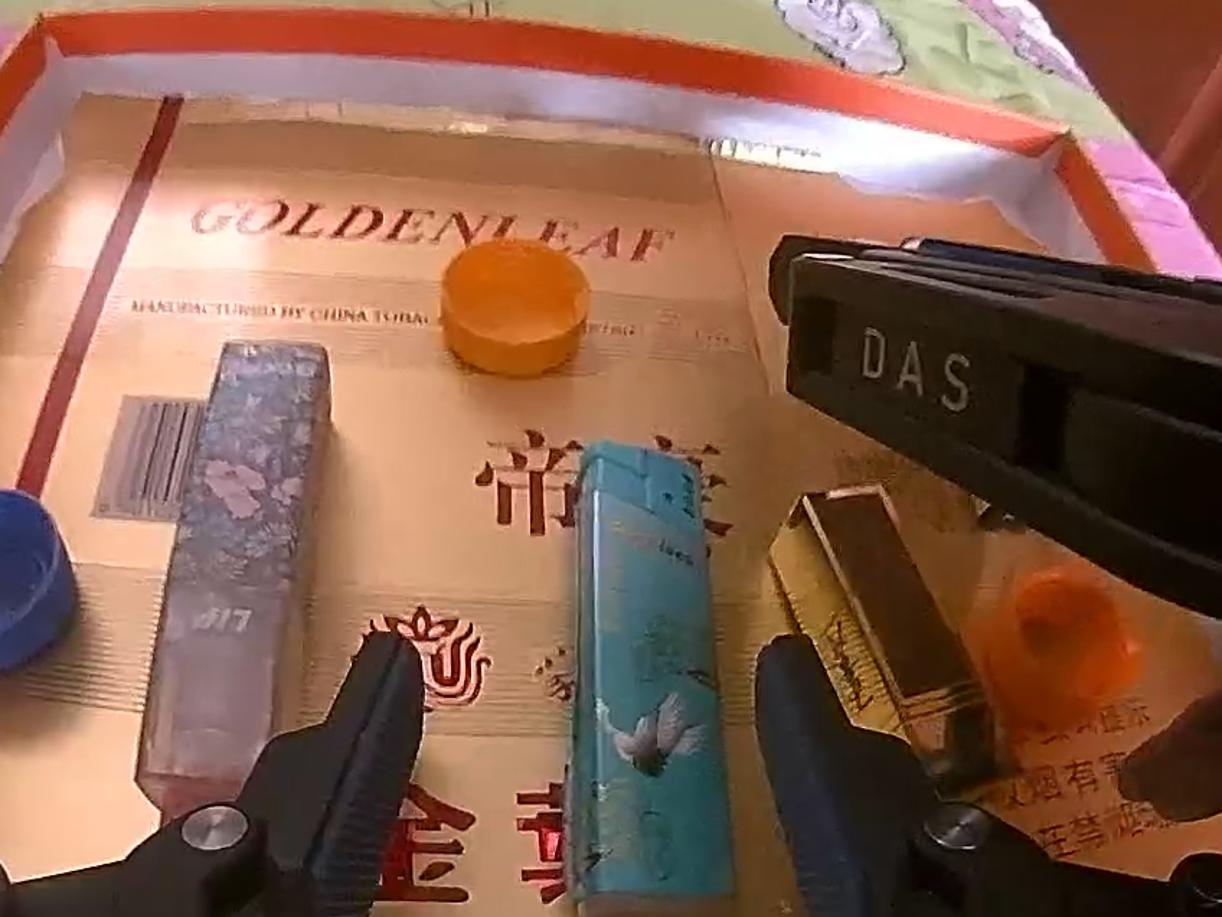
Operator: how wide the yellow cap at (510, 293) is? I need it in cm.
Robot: 2.9
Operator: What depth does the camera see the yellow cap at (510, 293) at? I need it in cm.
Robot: 17.7
